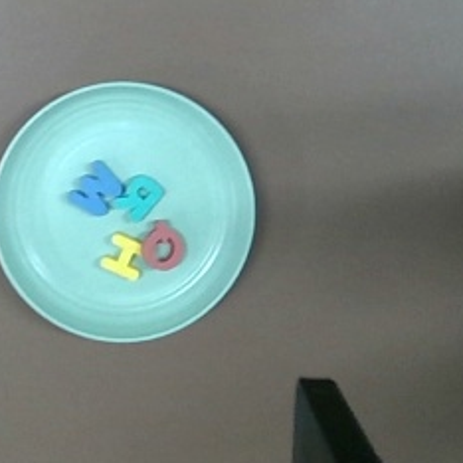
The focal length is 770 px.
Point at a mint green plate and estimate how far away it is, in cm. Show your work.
Pixel: (133, 127)
Edge pixels: (122, 84), (122, 341)
Apparent span = 341 - 84 = 257 px
Real span ~ 19.7 cm
Depth = focal length * real span / apparent span = 770 * 19.7 / 257 = 59.0 cm
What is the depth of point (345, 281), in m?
0.614
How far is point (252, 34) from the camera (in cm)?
59.9
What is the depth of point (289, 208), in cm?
60.9
